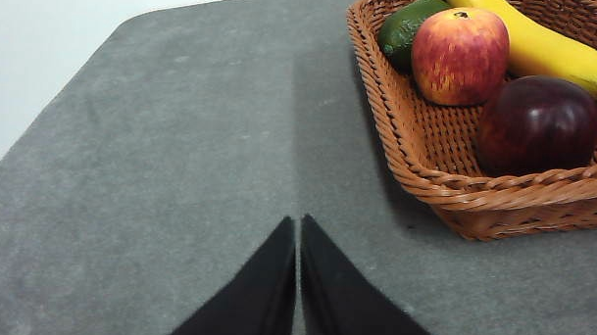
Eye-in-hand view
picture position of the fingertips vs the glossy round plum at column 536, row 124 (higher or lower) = Lower
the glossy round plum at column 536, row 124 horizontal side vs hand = Right
